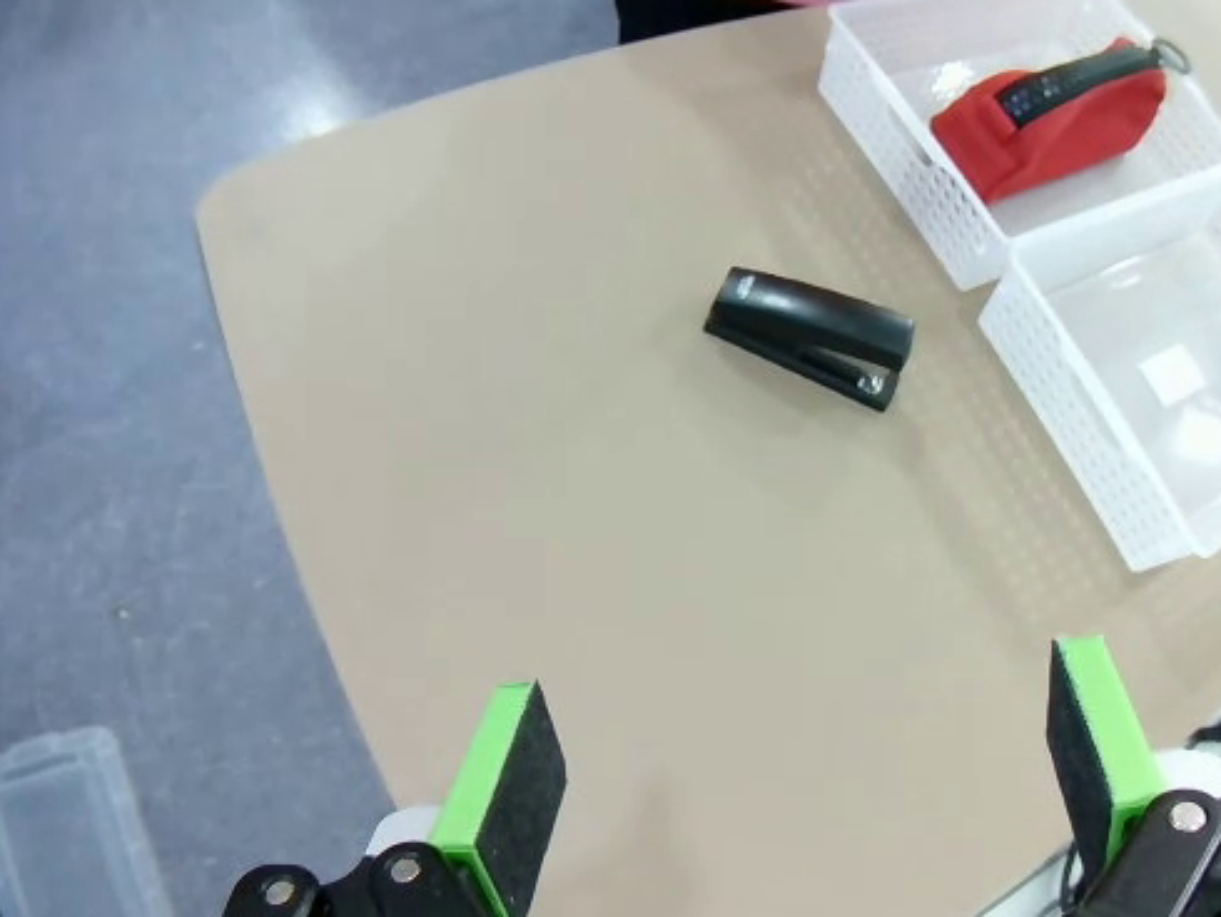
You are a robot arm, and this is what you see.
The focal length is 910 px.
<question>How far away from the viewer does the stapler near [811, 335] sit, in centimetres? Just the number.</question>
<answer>49.8</answer>
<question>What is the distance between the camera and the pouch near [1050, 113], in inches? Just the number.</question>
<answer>21.1</answer>
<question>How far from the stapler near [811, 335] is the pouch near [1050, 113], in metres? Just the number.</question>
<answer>0.230</answer>
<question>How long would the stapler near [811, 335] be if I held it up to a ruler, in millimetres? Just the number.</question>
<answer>112</answer>
